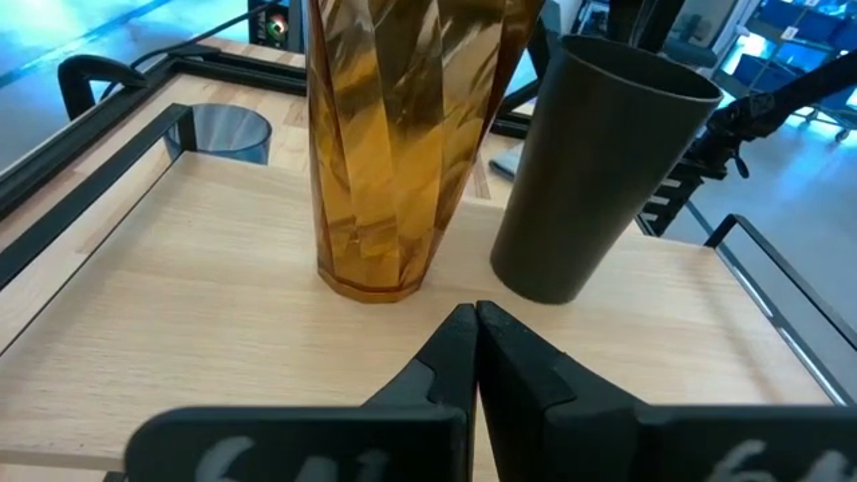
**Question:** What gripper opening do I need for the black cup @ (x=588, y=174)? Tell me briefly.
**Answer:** The true width of the black cup @ (x=588, y=174) is 0.067 meters.

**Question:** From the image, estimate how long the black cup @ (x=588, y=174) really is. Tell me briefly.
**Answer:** At its longest, the black cup @ (x=588, y=174) measures roughly 0.145 meters.

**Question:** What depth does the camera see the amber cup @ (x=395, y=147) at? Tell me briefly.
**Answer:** The camera sees the amber cup @ (x=395, y=147) at a depth of 0.164 meters.

